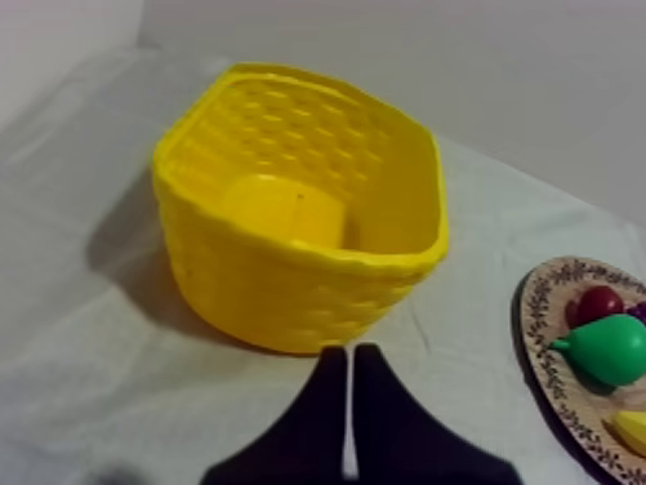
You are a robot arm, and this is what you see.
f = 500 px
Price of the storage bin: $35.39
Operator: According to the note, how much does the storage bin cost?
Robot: The storage bin costs $35.39.
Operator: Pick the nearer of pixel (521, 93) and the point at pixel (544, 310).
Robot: The point at pixel (544, 310).
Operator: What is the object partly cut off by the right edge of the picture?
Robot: It is a plate with a dark leafy pattern around its rim, holding fruit-like items.
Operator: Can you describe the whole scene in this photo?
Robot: An empty yellow container with a woven-look texture sits on a pale, slightly wrinkled covering. To its right, partly cut off by the edge of the photo, is a patterned plate holding colorful items that look like toy fruit. Dark gripper fingers reach in from the bottom.
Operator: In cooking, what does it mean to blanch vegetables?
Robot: It means briefly boiling them and then cooling them quickly, usually in ice water.
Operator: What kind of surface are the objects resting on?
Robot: They are resting on a pale, slightly wrinkled cloth-like covering.
